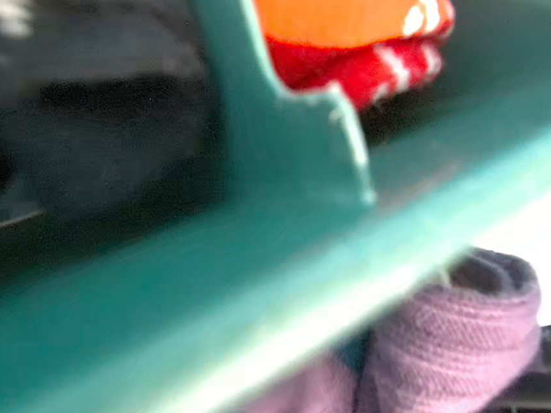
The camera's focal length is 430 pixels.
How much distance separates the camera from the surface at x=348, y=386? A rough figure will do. 0.11 m
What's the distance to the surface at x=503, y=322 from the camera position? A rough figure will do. 0.09 m
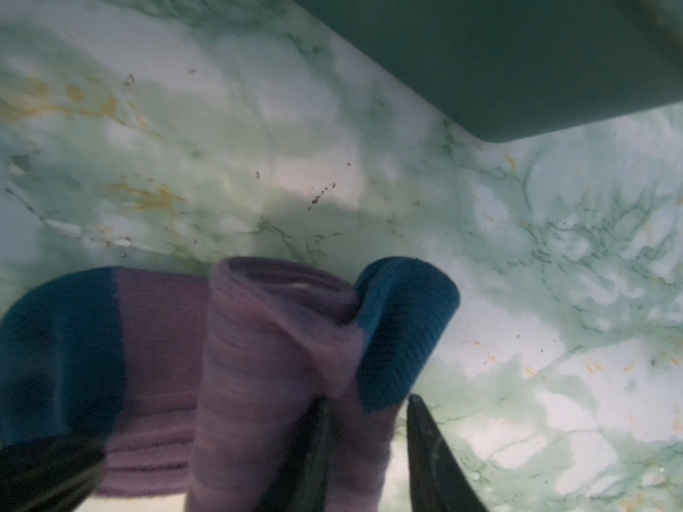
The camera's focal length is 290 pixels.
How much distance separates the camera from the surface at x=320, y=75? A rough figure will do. 0.11 m
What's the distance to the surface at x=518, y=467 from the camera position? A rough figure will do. 0.15 m
